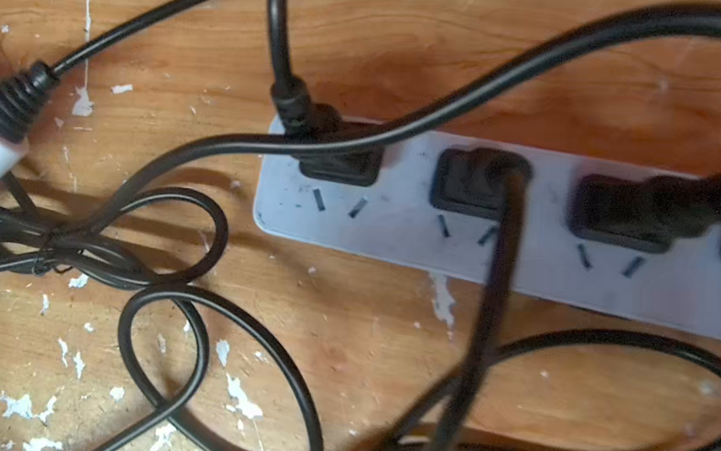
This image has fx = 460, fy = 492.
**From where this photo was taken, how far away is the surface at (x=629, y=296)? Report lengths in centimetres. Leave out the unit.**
16.4

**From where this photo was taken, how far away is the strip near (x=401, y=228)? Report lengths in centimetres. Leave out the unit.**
16.4

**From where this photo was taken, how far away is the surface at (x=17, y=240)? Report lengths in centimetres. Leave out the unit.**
16.5

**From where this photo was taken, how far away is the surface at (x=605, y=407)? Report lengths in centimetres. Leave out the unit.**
19.1

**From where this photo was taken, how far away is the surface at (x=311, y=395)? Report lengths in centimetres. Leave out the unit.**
17.7

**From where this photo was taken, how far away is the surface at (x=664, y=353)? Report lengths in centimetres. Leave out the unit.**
18.9

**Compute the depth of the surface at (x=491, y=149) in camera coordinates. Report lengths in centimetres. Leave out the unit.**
16.2

